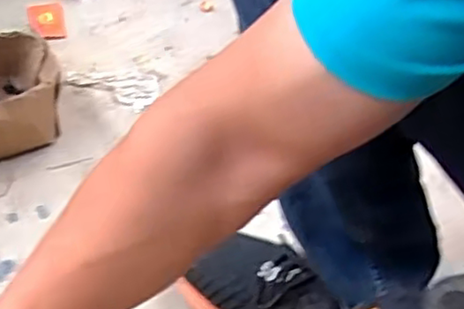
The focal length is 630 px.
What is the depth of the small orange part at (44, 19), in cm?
98.9
